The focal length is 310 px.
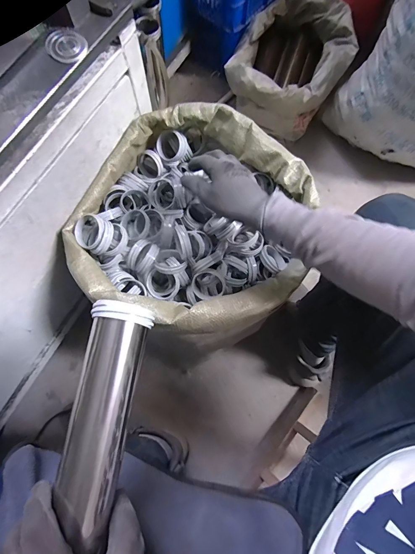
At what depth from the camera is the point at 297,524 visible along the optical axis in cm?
35.7

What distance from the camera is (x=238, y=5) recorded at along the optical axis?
875mm

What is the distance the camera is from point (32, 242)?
500mm

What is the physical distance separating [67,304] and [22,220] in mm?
321

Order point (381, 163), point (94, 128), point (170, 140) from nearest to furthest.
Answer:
point (94, 128), point (170, 140), point (381, 163)

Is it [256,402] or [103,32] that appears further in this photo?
[256,402]

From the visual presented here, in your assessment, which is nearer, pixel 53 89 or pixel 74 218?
pixel 53 89

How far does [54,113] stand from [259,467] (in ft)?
2.712

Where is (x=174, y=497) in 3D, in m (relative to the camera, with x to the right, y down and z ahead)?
(-0.039, 0.259, 0.366)

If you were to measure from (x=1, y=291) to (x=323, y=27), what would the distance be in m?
1.115

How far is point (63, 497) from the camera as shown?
259 mm

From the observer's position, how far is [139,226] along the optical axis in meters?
0.594

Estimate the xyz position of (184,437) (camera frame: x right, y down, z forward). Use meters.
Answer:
(-0.057, 0.395, 0.771)

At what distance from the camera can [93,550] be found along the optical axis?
0.259 meters

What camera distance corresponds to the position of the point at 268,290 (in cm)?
53.9

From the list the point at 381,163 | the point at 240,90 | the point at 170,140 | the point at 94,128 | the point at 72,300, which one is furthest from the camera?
the point at 381,163

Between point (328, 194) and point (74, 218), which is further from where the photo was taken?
point (328, 194)

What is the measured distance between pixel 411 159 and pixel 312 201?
0.582 m

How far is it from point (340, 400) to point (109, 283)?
0.402 meters

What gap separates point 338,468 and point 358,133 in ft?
2.963

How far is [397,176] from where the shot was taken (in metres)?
1.007

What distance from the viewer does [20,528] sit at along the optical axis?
0.236 m

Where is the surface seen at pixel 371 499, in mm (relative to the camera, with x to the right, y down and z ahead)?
(158, 214, 301)
